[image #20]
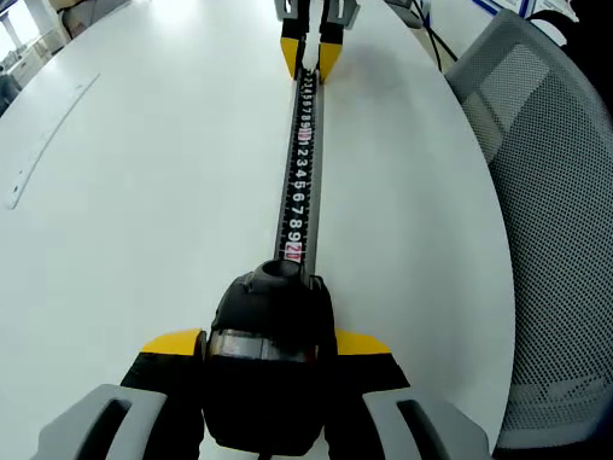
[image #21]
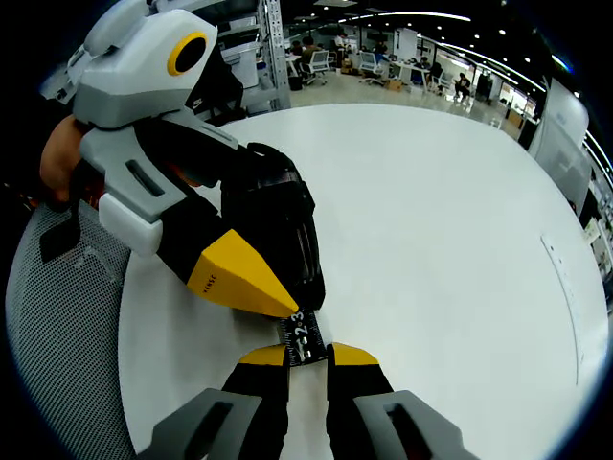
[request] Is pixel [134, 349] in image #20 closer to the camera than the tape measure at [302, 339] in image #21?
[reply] No
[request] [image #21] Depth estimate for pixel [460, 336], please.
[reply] 11.8 centimeters
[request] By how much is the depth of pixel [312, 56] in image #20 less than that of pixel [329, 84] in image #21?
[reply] 264.5 centimeters
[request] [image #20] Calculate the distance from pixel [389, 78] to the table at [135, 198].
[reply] 31.3 centimeters
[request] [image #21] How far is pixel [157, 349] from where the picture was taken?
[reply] 12.3 centimeters
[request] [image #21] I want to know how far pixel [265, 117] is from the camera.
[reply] 37.9 centimeters
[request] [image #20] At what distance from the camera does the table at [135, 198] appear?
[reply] 18.9 centimeters
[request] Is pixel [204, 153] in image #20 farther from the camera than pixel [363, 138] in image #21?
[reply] No
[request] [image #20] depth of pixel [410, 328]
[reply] 15.8 centimeters
